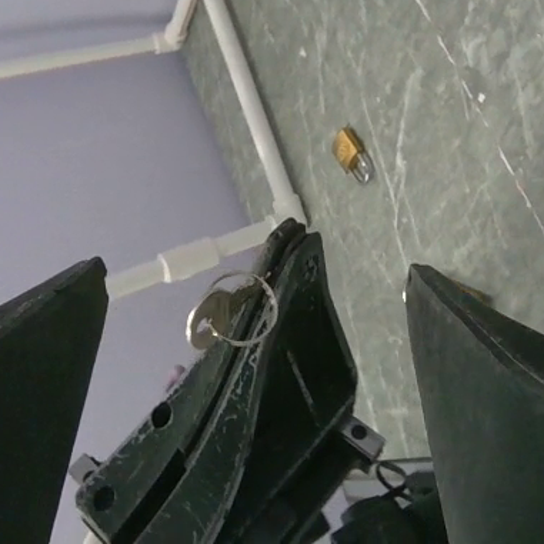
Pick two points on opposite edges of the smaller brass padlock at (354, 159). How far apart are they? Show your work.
Real size ~ 5.7 cm
Edge pixels: (337, 132), (367, 181)
Size in the image = sqrt((367 - 337)**2 + (181 - 132)**2) = 57 px
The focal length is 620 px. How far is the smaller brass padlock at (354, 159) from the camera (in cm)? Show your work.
Distance from the camera = focal length * real size / size in the image = 620 * 5.7 / 57 = 62.0 cm
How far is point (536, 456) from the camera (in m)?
0.074
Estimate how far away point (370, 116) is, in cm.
58.5
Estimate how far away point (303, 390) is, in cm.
22.3
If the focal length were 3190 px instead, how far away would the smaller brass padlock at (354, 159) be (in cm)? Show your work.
Distance from the camera = focal length * real size / size in the image = 3190 * 5.7 / 57 = 319.0 cm
